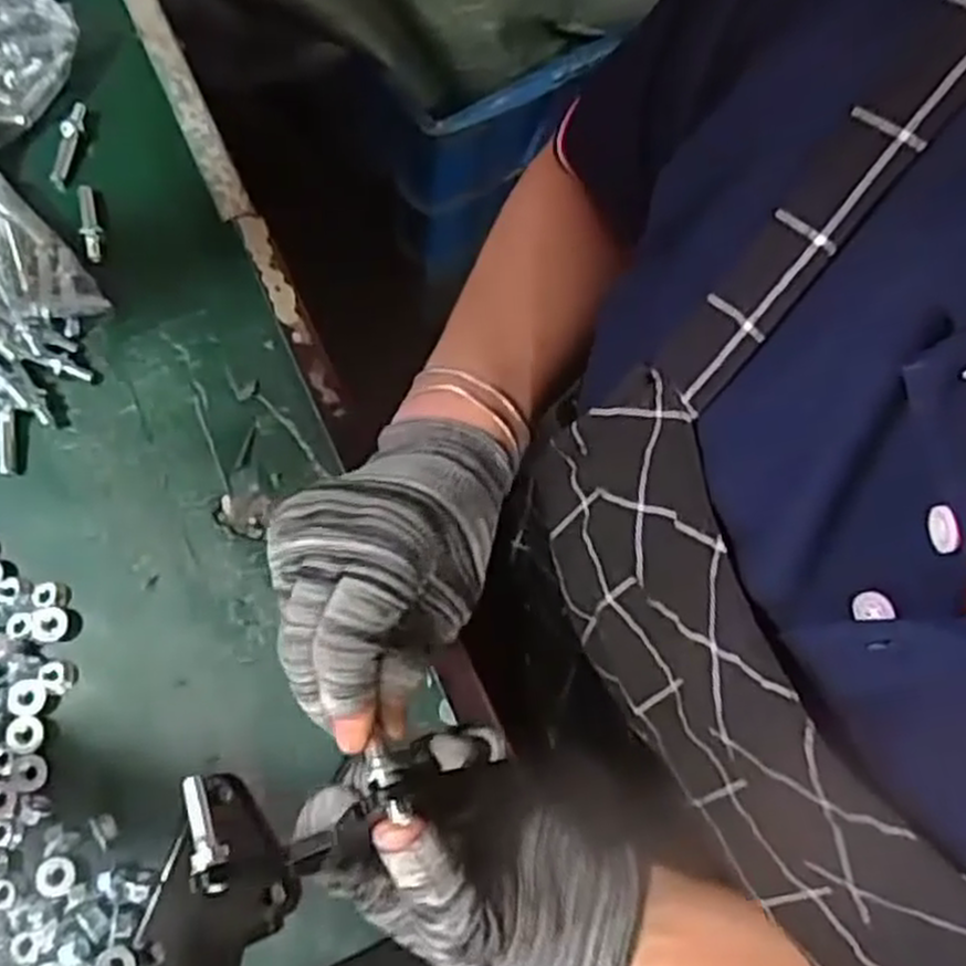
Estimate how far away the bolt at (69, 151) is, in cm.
50.6
